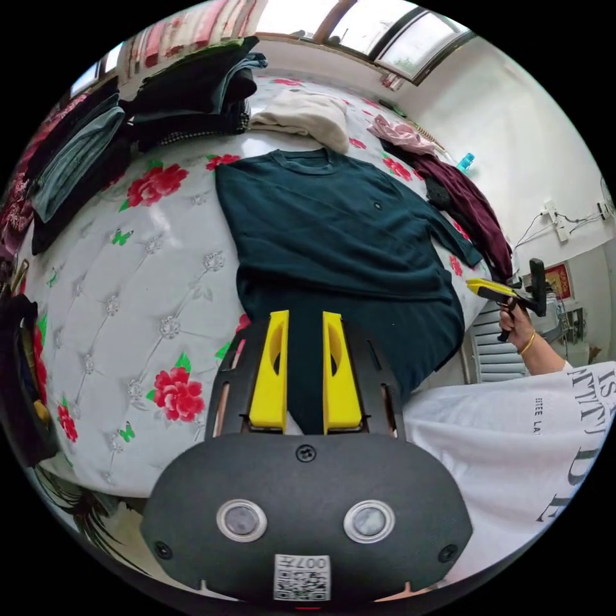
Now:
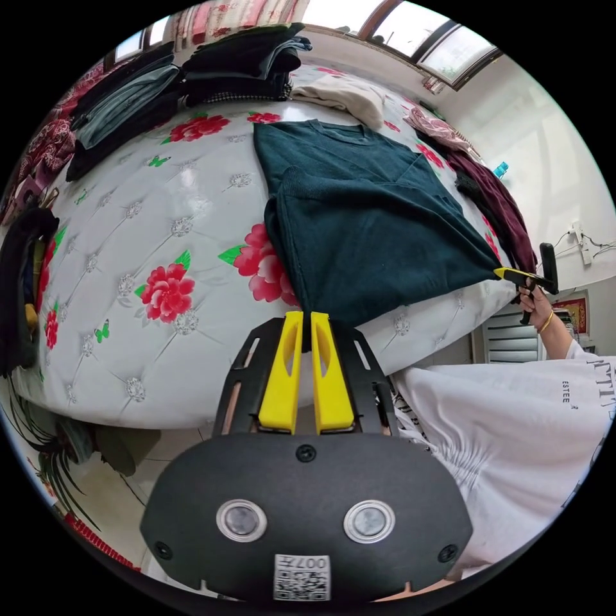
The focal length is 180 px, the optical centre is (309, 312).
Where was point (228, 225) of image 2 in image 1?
[215, 320]
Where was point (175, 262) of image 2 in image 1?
[176, 366]
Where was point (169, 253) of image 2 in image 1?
[166, 357]
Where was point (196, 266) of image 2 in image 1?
[198, 368]
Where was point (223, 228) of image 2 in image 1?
[212, 324]
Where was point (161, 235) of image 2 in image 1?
[151, 337]
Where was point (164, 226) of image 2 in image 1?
[151, 327]
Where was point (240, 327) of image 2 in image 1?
hidden
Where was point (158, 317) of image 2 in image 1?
[178, 418]
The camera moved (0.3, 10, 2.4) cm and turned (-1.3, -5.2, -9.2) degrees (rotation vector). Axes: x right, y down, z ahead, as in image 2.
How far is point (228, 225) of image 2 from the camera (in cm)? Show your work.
Match in image 1: (215, 320)
Lens distortion: too large to triangulate
Depth by eye ≈ 20.5 cm
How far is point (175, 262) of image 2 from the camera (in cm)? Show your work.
Match in image 1: (176, 366)
Lens distortion: too large to triangulate
Depth by eye ≈ 18.3 cm
